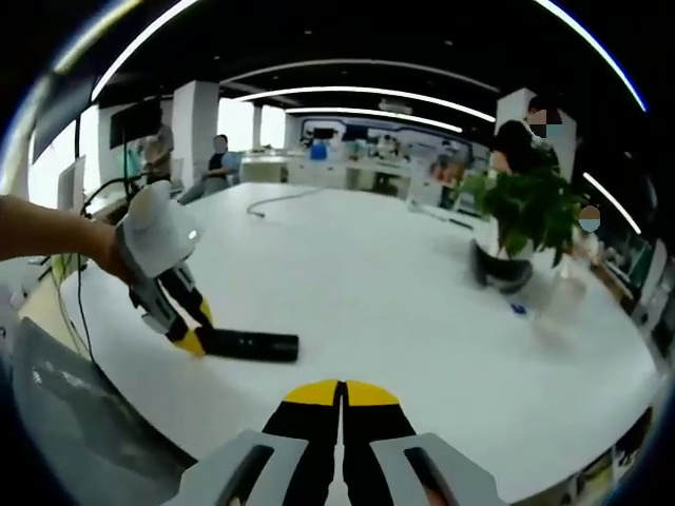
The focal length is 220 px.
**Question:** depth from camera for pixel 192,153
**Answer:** 112.8 inches

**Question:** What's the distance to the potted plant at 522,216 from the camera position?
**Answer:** 14.0 inches

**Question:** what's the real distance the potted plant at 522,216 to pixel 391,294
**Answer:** 13.8 inches

